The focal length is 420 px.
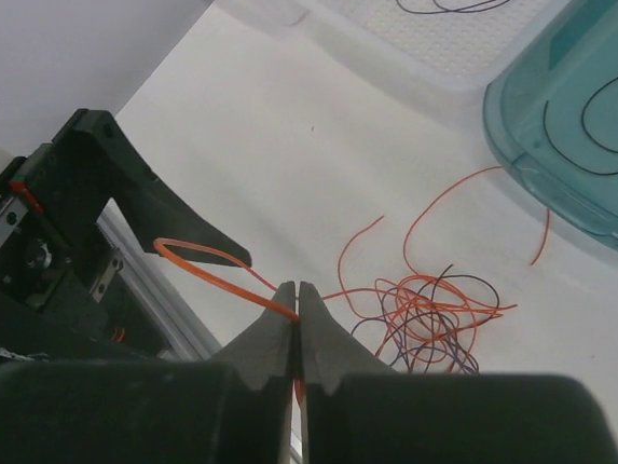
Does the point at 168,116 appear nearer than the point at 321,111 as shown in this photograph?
No

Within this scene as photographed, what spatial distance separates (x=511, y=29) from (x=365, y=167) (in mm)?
224

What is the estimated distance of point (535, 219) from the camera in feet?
1.40

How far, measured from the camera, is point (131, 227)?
260 mm

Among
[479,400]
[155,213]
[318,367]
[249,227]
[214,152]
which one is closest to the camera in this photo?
[479,400]

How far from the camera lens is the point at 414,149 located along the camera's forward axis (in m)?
0.49

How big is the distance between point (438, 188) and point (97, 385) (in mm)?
466

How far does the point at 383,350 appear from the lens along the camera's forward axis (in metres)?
0.44

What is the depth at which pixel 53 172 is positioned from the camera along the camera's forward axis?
0.20 metres

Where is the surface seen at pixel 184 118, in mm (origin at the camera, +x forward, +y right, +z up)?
(611, -180, 165)

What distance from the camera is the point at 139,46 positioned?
27.06 inches

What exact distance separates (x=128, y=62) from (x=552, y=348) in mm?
716

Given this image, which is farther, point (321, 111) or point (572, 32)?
point (321, 111)

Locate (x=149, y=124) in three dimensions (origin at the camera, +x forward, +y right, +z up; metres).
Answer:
(0.631, -0.240, 0.161)

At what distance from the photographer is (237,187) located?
1.800ft

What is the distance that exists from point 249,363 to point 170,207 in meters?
0.18

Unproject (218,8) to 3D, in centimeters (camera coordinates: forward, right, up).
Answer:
(65.3, -14.0, 34.4)

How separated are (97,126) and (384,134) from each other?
0.35m

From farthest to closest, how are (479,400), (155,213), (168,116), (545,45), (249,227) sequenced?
(168,116) → (249,227) → (545,45) → (155,213) → (479,400)

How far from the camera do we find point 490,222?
1.442 ft

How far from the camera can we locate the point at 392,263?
0.46 meters

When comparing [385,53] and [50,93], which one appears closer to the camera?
[385,53]

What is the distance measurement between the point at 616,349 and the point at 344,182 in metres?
0.31
